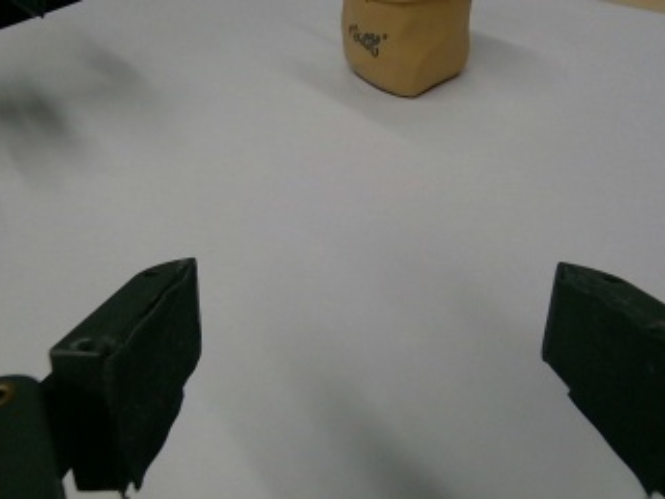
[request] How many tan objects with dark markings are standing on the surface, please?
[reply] There is one.
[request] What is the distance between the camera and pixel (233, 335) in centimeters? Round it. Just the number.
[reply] 19
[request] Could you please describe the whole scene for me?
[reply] A plain, pale grey or white surface fills most of the view, with some soft shadows on it. A tan object with dark markings stands near the top, partly cut off by the edge of the photo. Two dark gripper fingers reach in from the lower left and lower right.
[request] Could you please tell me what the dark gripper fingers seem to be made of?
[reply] They look as though they are made of a hard, dark plastic.
